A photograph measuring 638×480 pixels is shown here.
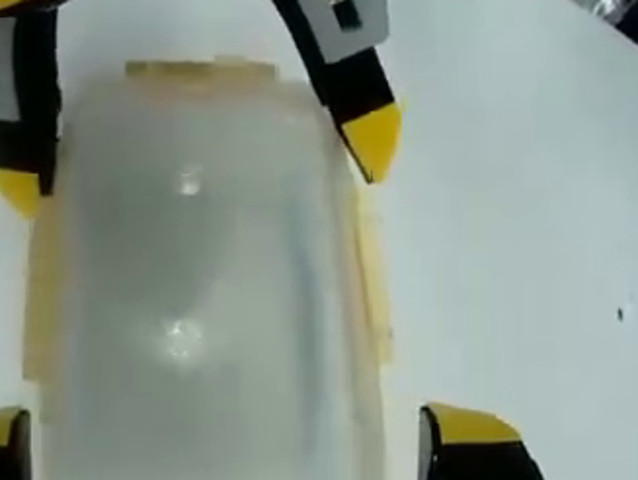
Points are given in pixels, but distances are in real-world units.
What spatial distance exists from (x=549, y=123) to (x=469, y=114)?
4.43 inches

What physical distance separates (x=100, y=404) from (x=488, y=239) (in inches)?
9.60

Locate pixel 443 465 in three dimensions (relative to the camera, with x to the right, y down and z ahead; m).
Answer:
(0.029, 0.047, 0.077)

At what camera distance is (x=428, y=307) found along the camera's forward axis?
0.23m

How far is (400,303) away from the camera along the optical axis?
0.738 ft

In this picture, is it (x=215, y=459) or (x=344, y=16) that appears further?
(x=215, y=459)

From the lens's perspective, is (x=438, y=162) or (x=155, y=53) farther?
(x=438, y=162)

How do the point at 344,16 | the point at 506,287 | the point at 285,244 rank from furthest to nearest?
the point at 506,287, the point at 285,244, the point at 344,16

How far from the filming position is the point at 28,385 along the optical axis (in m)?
0.15

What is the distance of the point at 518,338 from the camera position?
245mm

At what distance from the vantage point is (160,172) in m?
0.17

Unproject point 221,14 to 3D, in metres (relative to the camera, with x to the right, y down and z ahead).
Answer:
(-0.064, -0.164, 0.262)

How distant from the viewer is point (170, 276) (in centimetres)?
16.3

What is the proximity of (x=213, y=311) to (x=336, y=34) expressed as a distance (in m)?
0.12

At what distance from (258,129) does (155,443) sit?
0.15m

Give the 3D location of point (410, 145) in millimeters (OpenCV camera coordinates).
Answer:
(63, -61, 267)

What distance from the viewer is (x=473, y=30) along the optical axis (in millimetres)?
358

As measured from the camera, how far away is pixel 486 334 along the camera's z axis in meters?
0.24

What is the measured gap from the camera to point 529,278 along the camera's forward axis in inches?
10.43

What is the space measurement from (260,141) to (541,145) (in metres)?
0.27

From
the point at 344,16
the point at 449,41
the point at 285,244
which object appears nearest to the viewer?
the point at 344,16

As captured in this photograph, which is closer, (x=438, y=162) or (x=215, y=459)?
(x=215, y=459)

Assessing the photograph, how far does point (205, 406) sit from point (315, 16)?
147 millimetres
